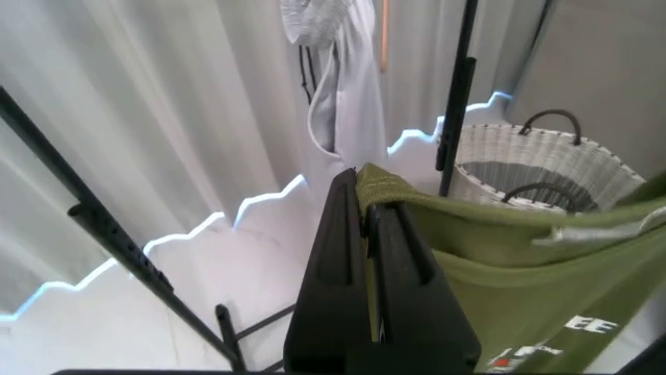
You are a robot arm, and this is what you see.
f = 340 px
measured depth of pixel (53,185) (cm): 100.9
camera-to-pixel (635,102) distance (cm): 123.8
pixel (545,41) observed depth (cm): 145.0
pixel (634,156) depth value (cm): 128.9
pixel (130,127) camera range (cm): 103.4
range to pixel (565,159) (cm): 94.3
distance camera to pixel (134,128) (cm): 104.1
